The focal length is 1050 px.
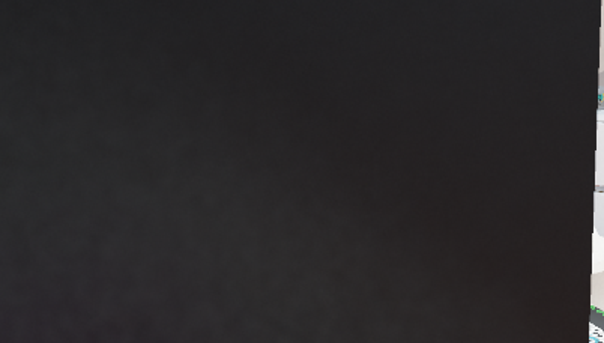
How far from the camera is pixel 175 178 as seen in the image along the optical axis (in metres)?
0.25

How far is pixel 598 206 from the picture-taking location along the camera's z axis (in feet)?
6.19

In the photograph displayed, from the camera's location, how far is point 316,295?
0.27 metres

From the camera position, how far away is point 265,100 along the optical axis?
257mm
